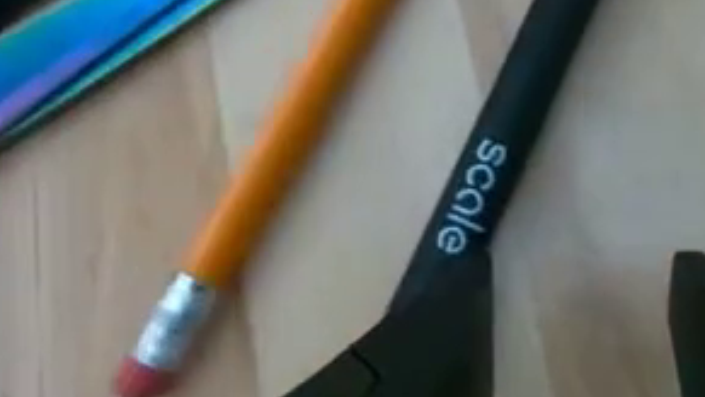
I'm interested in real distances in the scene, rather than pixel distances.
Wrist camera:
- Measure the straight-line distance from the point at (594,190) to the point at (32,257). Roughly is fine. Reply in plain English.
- I'd say 9 cm.
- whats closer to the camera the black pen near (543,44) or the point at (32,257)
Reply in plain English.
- The black pen near (543,44), I think.
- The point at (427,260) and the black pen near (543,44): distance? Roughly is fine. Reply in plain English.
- Estimated: 4 cm.
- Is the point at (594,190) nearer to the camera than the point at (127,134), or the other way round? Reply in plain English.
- the point at (594,190)
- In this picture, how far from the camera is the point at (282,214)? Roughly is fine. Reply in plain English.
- Roughly 13 cm from the viewpoint.
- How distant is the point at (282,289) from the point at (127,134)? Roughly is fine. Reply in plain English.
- Roughly 4 cm in a straight line.
